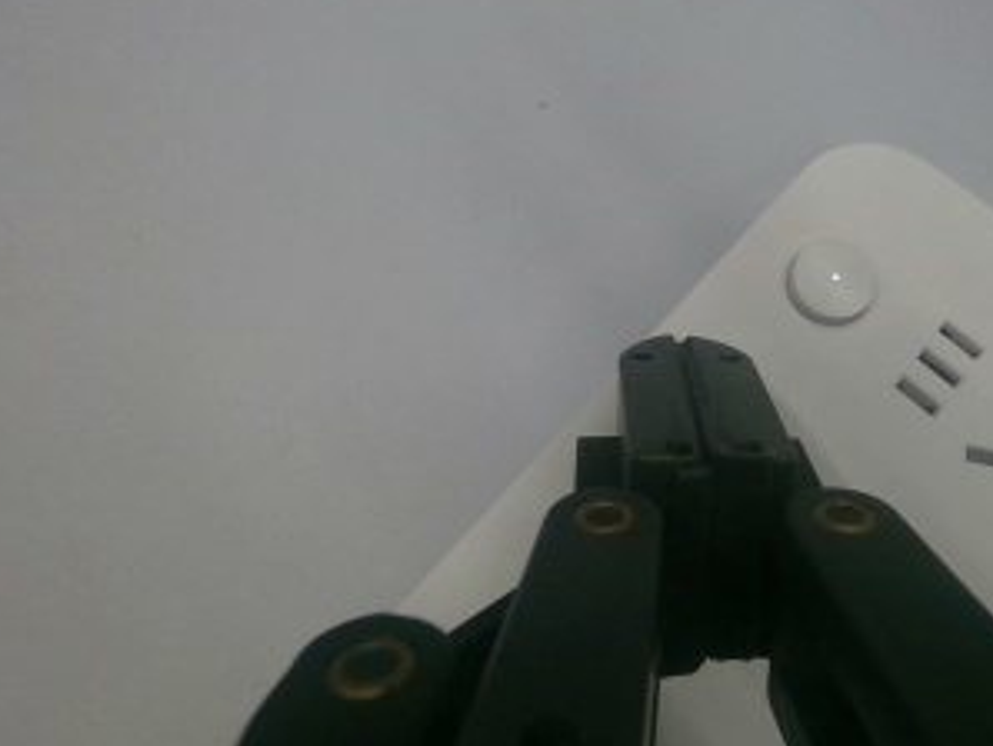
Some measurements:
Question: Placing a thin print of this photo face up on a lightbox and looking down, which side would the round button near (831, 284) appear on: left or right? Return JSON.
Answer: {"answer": "right"}

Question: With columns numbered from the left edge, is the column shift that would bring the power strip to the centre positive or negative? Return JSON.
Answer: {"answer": "negative"}

